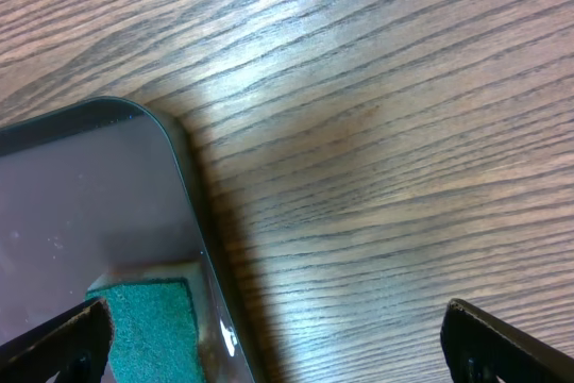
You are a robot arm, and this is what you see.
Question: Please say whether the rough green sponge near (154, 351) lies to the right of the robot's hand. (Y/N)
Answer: N

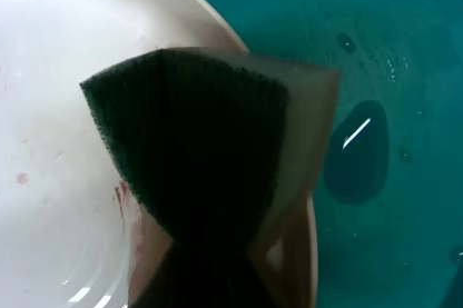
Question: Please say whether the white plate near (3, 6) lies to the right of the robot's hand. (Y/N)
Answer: N

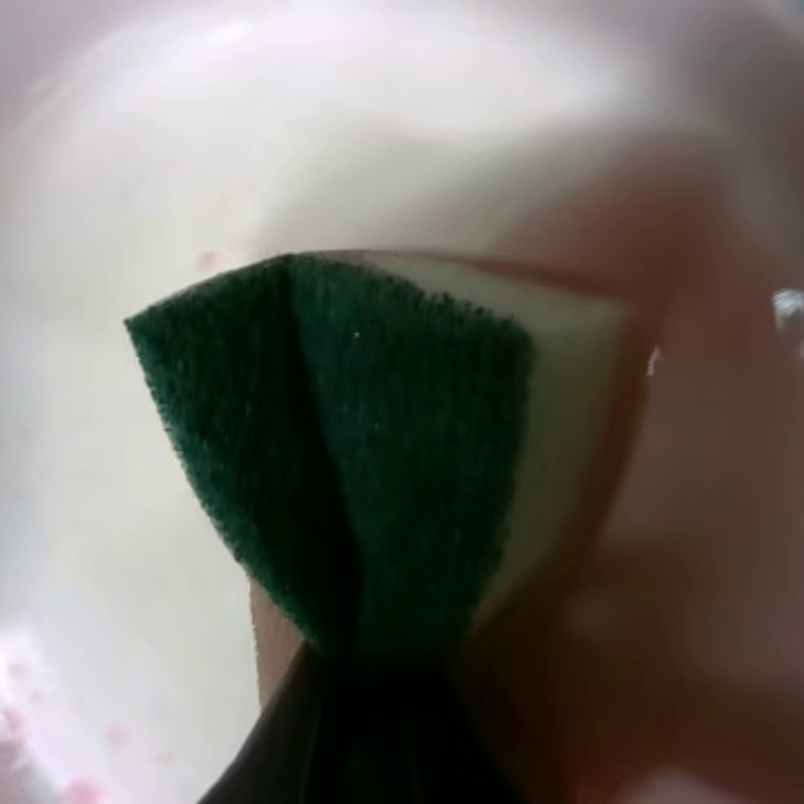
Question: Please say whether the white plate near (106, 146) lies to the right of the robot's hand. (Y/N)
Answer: N

